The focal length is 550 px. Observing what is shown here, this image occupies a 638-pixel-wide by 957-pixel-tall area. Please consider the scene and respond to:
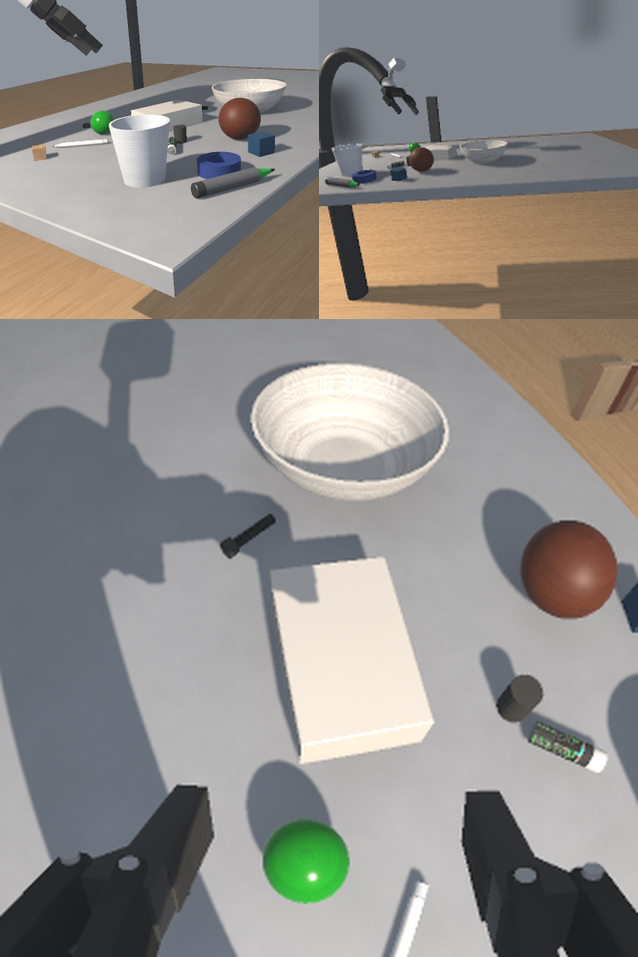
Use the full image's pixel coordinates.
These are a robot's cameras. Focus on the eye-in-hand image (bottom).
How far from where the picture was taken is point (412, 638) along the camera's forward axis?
34.7cm

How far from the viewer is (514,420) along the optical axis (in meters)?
0.469

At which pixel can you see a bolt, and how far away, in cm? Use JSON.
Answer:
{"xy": [246, 536], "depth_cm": 36.9}

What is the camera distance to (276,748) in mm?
308

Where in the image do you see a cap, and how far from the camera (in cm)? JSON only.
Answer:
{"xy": [520, 699], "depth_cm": 30.0}

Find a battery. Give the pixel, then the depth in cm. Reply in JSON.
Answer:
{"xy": [566, 748], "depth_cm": 30.0}

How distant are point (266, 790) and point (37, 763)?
13.9 cm

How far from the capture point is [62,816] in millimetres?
280

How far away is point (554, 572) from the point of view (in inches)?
12.43

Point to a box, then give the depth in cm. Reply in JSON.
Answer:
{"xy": [346, 659], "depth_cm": 29.9}

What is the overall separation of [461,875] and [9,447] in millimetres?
485

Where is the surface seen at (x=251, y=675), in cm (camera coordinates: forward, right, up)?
(32.9, -4.1, -2.3)

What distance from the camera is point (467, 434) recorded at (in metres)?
0.451

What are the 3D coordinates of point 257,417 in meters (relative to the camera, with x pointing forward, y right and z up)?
(0.376, -0.046, 0.158)

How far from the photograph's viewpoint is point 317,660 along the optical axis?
0.976 ft

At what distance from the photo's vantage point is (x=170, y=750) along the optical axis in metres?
0.304

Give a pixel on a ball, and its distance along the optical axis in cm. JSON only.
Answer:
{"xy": [306, 860], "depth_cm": 23.8}
